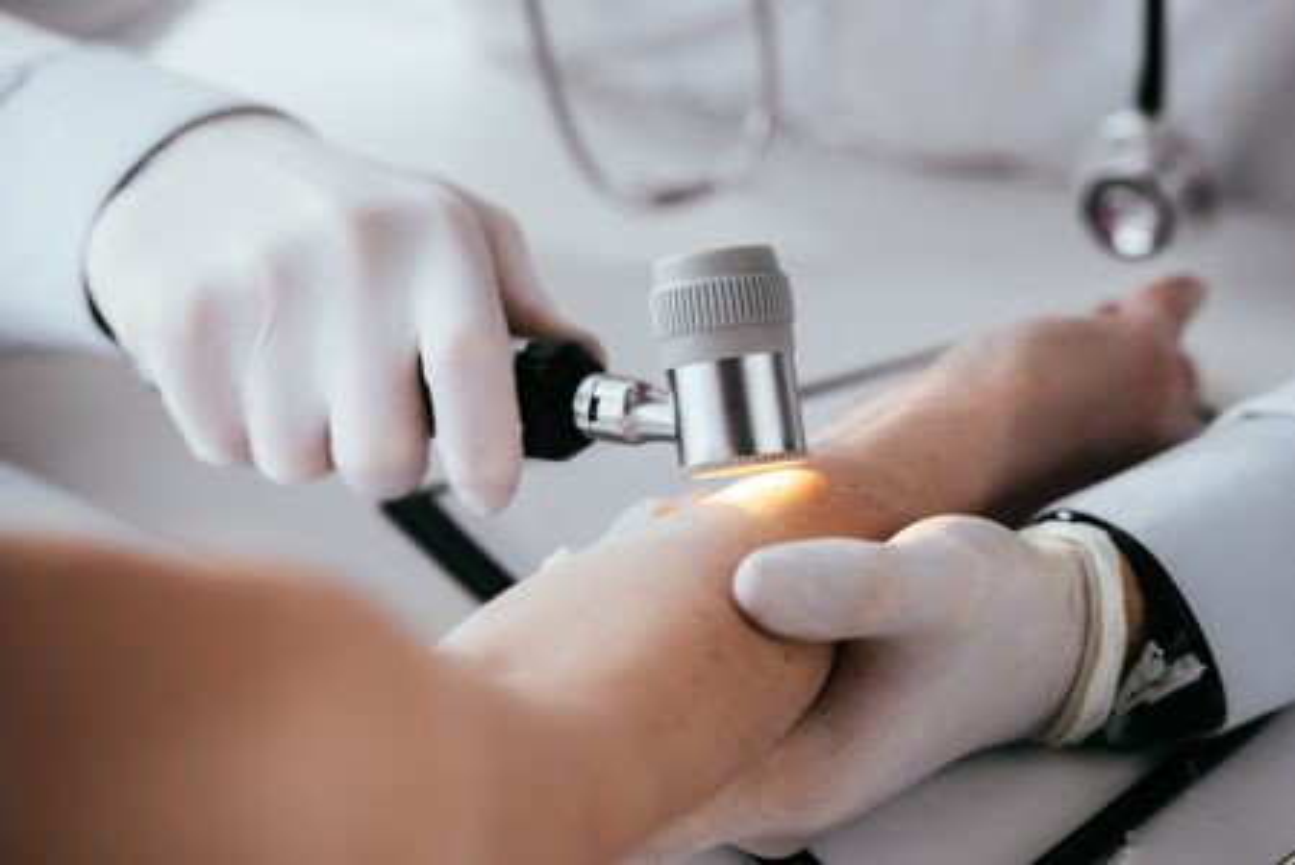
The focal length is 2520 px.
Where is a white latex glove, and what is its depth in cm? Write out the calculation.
Position in the image: (324, 312)
Edge pixels: (105, 214), (514, 399)
Size in the image = sqrt((514 - 105)^2 + (399 - 214)^2) = 449 px
True size ≈ 12.2 cm
Depth = focal length * true size / size in the image = 2520 * 12.2 / 449 = 68.5 cm
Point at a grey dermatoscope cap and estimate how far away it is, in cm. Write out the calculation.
Position in the image: (728, 358)
Edge pixels: (713, 252), (748, 468)
Size in the image = sqrt((748 - 713)^2 + (468 - 252)^2) = 219 px
True size ≈ 5.3 cm
Depth = focal length * true size / size in the image = 2520 * 5.3 / 219 = 61.0 cm
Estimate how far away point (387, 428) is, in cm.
66.2
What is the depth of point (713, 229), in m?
0.970
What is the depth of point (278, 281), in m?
0.682
